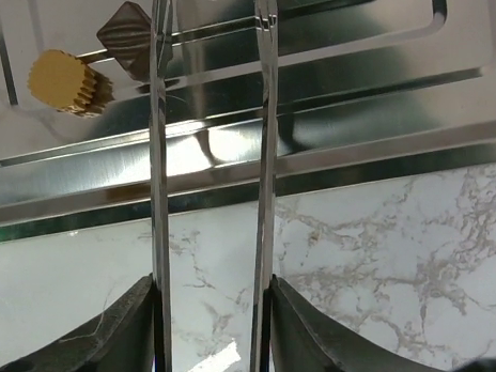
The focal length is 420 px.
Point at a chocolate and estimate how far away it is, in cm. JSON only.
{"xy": [125, 35], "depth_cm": 19.7}
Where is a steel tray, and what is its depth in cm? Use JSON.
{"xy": [415, 73], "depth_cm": 19.7}
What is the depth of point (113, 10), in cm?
21.2
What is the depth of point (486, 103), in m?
0.194
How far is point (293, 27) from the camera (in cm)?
20.2
